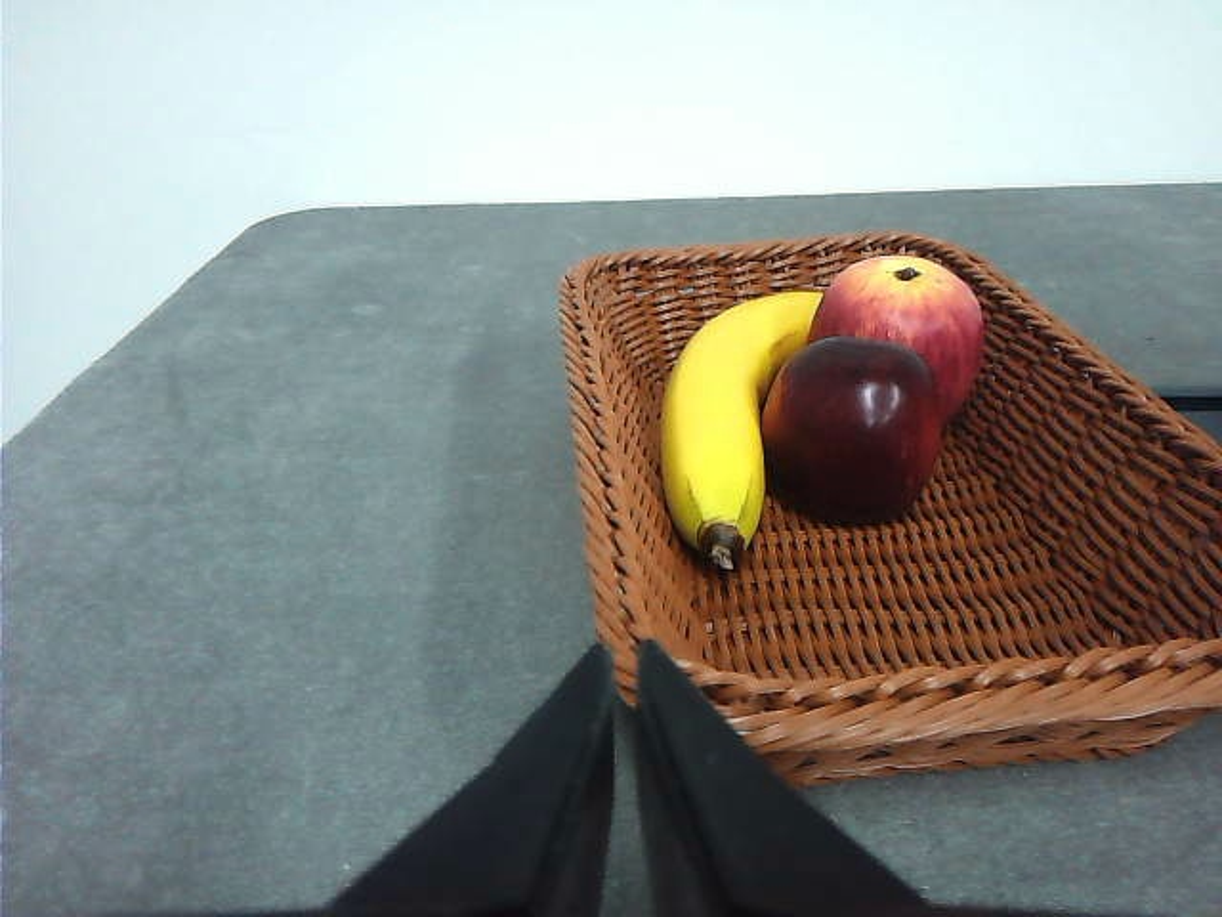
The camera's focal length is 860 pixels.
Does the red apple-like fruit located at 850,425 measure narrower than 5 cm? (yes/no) no
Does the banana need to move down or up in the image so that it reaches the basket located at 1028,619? down
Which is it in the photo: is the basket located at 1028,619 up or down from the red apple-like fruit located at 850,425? down
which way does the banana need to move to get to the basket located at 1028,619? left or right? right
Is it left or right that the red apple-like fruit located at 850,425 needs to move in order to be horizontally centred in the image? left
